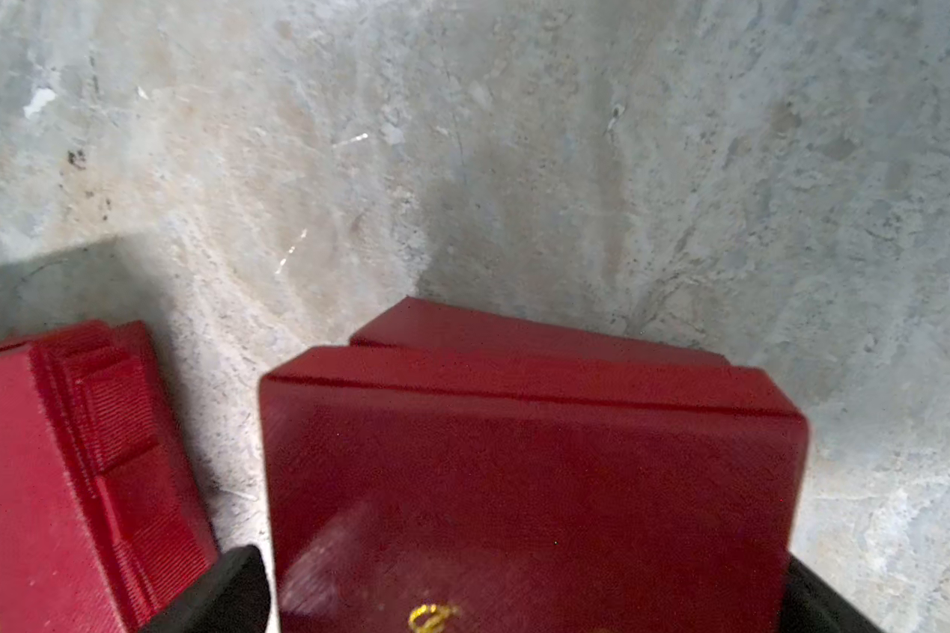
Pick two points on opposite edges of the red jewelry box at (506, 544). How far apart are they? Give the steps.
True span ≈ 7.5 cm
Opposite edges: (273, 544), (786, 544)
Span in pixels = 786 − 273 = 513 px
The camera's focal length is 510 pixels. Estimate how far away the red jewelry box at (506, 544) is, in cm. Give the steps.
Distance = focal length × true span / span in pixels = 510 × 7.5 / 513 = 7.5 cm
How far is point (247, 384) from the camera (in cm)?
14.4
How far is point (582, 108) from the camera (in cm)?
11.9
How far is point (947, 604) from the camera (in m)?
0.13
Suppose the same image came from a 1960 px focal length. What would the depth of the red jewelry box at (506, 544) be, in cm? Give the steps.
Distance = focal length × true span / span in pixels = 1960 × 7.5 / 513 = 28.7 cm
